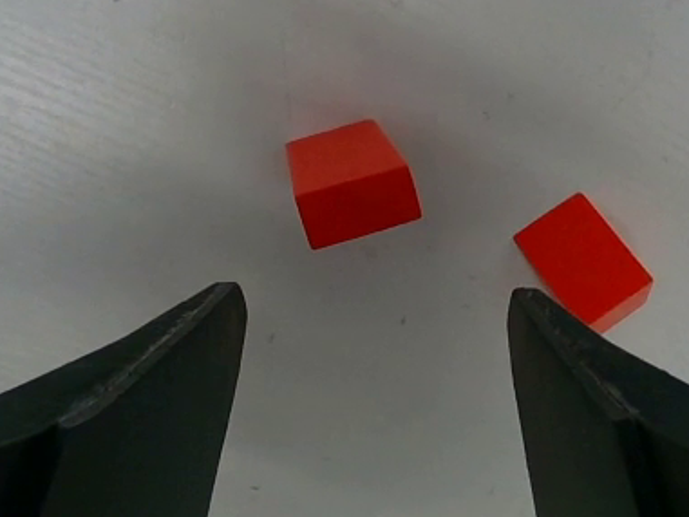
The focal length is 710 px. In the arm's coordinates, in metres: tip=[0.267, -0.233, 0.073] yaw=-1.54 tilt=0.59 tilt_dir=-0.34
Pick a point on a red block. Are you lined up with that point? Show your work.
Red block: at (355, 190)
Where the gripper would land: (336, 217)
Error right in the picture ≈ -0.002 m
Error up in the picture ≈ 0.023 m
Picture right, in the arm's axes = (cos(yaw), sin(yaw)) = (cos(-1.54), sin(-1.54)) = (0.031, -1.000)
Picture up, in the arm's axes = (-sin(yaw), cos(yaw)) = (1.000, 0.031)
Move = error right × picture right + error up × picture up = -0.002 × (0.031, -1.000) + 0.023 × (1.000, 0.031) = (0.023, 0.003) m
Goal = tip + move = (0.267, -0.233) + (0.023, 0.003) = (0.290, -0.230) m
Length of the move = √(0.023² + 0.003²) = 0.023 m
Lined up (within 0.02 m)? 0.023 ≥ 0.02, so no
